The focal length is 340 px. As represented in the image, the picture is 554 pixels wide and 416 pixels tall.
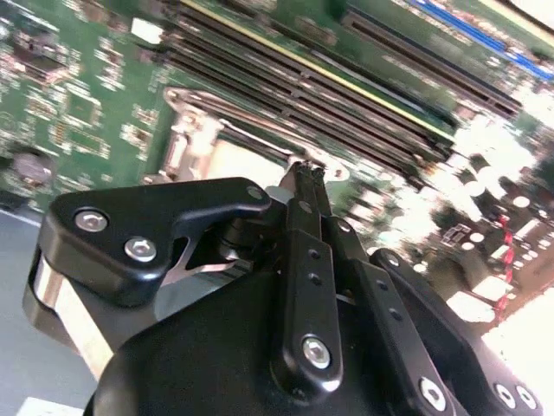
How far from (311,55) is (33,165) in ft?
0.56

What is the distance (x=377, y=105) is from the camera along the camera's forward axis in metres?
0.16

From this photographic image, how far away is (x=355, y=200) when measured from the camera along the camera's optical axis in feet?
0.64

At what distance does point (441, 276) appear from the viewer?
210 mm

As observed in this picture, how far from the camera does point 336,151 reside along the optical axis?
0.18 metres

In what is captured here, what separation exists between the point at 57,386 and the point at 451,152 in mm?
218

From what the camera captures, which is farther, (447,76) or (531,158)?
(531,158)

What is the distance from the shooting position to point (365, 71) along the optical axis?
0.511ft

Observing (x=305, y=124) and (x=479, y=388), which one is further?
(x=305, y=124)

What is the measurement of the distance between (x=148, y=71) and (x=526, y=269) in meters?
0.22

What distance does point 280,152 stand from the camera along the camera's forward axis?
180mm

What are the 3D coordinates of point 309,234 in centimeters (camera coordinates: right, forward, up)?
(1.0, 10.5, -0.9)

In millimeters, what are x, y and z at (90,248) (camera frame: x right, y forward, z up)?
(-37, 67, -8)

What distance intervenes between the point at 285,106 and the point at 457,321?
116 mm

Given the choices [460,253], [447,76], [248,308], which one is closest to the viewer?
[248,308]

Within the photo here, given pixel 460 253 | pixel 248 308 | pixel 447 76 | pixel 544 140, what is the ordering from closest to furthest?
pixel 248 308 → pixel 447 76 → pixel 544 140 → pixel 460 253

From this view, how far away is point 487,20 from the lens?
9.6 centimetres

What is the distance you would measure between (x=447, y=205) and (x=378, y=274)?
12.0cm

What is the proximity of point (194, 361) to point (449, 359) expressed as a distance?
0.07 metres

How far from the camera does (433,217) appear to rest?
0.20 m

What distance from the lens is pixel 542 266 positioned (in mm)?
178

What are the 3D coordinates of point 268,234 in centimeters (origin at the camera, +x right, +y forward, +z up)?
(-0.2, 11.2, -0.9)

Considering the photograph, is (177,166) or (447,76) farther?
(177,166)
